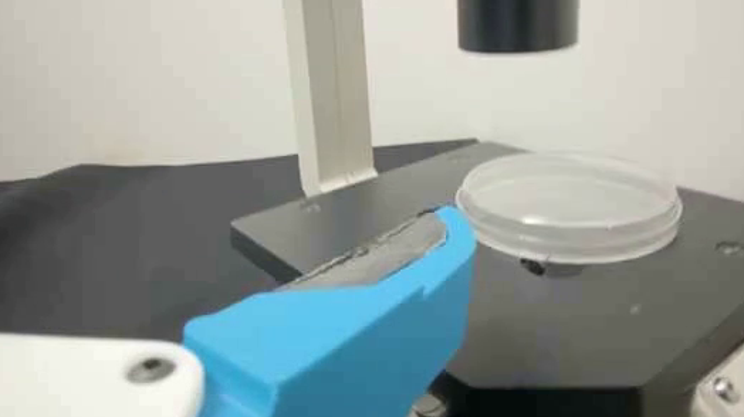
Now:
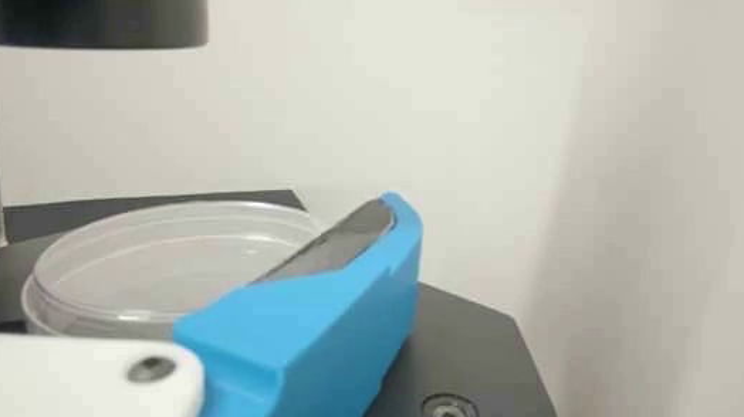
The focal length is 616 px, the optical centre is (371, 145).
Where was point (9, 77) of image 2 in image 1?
[262, 99]
